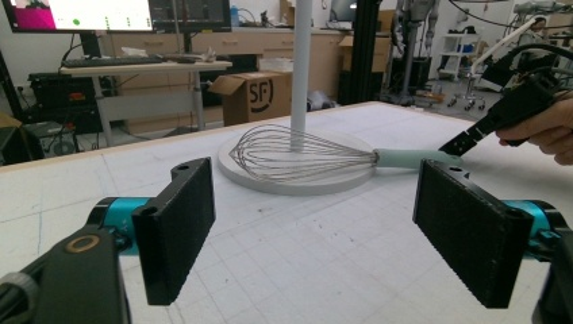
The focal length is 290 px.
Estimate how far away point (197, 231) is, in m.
0.09
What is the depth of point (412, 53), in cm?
337.0
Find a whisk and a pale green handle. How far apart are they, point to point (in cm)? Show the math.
Whisk: pixel (281, 154), depth ≈ 38.4 cm
Pale green handle: pixel (404, 158), depth ≈ 35.6 cm
Offset in the image plane ≈ 15.0 cm
Depth offset = 38.4 − 35.6 = 2.8 cm
Straight-line distance = √(offset in the image plane² + depth offset²) = √(15.0² + 2.8²) = 15.3 cm
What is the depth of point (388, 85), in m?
3.71
